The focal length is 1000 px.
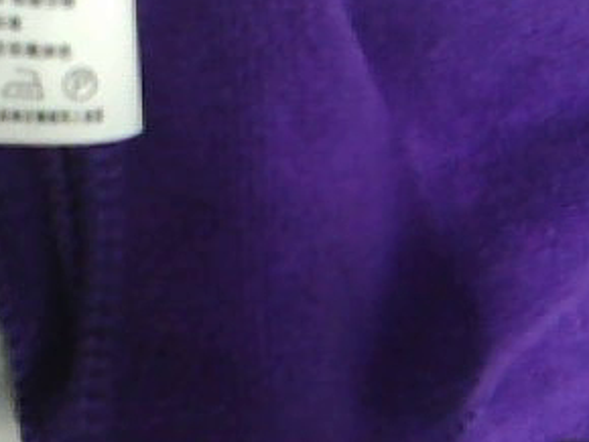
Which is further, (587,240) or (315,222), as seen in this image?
(587,240)

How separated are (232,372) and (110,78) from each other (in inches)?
1.61

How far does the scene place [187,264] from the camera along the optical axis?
4.85 inches

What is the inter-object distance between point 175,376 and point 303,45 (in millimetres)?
44

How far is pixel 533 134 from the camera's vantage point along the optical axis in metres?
0.16

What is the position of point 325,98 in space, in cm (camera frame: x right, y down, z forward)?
(0.4, -1.5, 12.7)

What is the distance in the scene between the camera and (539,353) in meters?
0.18

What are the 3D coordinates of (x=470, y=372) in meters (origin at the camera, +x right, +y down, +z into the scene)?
(0.025, 0.022, 0.150)

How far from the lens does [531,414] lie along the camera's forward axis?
0.587 ft

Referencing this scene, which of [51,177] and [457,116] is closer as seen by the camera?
[51,177]

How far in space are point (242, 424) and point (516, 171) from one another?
59 millimetres

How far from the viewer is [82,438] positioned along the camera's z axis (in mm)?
122

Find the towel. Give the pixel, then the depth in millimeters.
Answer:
[390, 219], 144 millimeters

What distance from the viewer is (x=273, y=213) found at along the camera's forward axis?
126mm

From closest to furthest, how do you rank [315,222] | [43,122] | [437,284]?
1. [43,122]
2. [315,222]
3. [437,284]

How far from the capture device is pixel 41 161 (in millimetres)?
122

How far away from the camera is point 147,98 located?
0.12 m
